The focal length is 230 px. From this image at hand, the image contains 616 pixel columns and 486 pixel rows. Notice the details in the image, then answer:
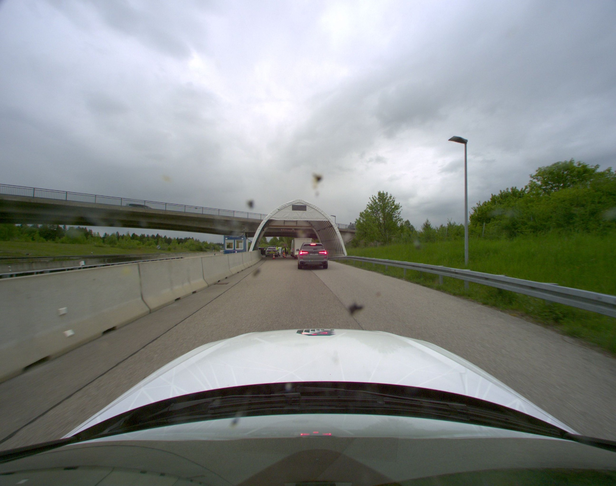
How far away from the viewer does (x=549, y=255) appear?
7.49m

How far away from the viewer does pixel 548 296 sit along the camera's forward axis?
4.22 m

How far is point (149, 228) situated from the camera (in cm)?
4238

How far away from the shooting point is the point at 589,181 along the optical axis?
17.2 m

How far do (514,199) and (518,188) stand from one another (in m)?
3.33

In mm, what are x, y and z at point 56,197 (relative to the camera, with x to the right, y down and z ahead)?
(-30017, -5151, 27096)

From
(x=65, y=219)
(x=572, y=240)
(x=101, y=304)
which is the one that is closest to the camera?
(x=101, y=304)

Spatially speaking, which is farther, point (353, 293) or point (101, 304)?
point (353, 293)

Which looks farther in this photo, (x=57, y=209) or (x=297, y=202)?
(x=57, y=209)

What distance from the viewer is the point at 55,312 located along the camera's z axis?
3.41 metres

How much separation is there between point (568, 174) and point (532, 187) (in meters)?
2.29

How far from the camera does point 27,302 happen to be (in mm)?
3074

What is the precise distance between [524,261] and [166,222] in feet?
132

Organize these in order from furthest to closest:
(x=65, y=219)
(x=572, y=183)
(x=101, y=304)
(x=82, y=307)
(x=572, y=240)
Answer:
1. (x=65, y=219)
2. (x=572, y=183)
3. (x=572, y=240)
4. (x=101, y=304)
5. (x=82, y=307)

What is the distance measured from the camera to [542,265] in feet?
24.4

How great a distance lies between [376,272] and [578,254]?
285 inches

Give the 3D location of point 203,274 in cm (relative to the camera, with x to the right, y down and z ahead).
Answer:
(-415, 123, 879)

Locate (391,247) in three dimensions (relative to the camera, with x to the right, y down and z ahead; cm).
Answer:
(695, 52, 2031)

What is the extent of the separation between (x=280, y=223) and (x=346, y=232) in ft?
85.2

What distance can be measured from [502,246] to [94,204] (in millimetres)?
40595

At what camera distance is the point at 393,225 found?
40.5 meters

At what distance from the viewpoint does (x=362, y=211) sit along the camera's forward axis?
3666 centimetres

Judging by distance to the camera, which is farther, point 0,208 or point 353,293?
point 0,208
